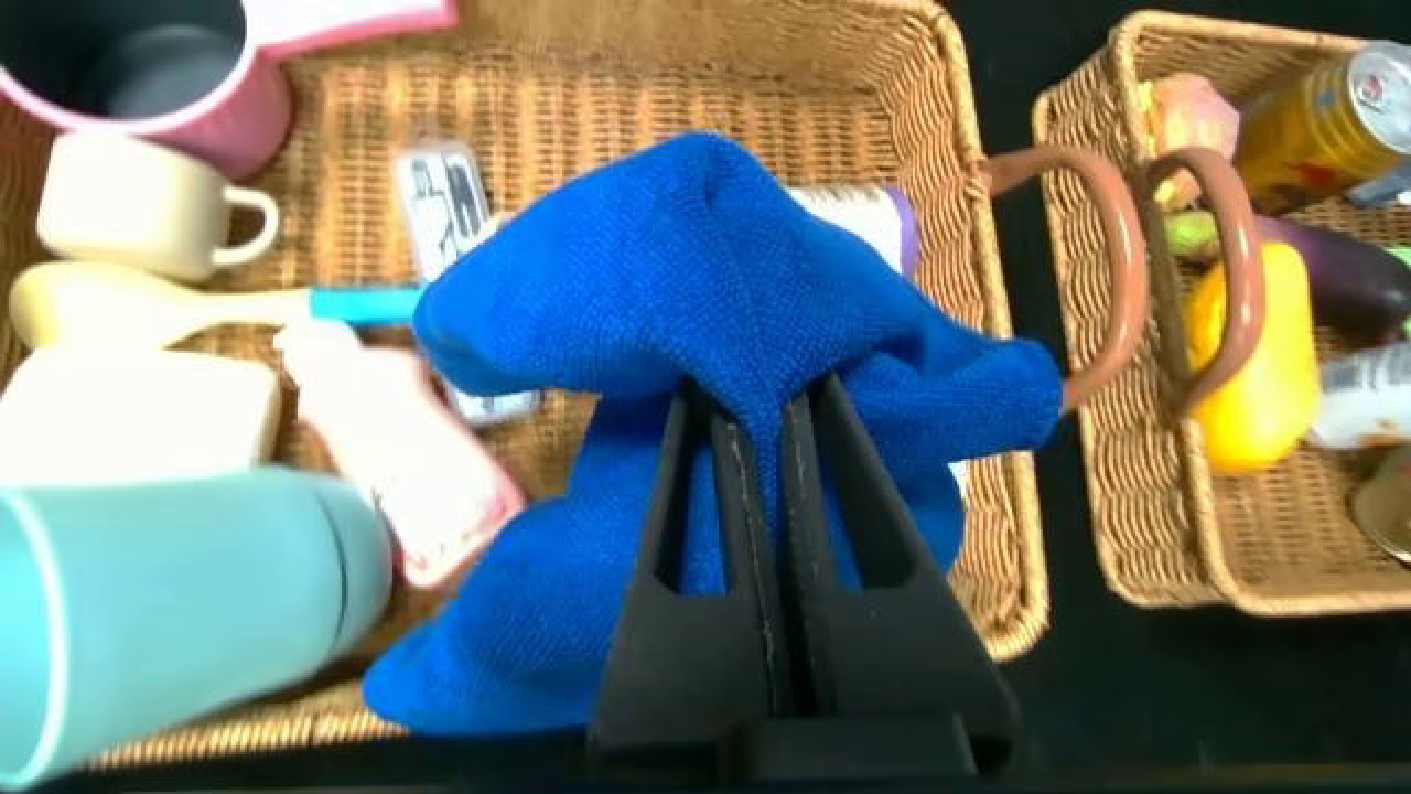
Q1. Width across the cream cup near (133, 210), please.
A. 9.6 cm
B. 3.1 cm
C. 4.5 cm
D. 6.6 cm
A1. C

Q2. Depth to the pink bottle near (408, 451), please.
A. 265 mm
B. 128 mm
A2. A

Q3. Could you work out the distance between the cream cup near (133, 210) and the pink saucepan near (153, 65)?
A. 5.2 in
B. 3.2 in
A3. B

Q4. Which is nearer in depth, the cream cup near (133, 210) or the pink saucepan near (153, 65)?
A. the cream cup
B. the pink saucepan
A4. A

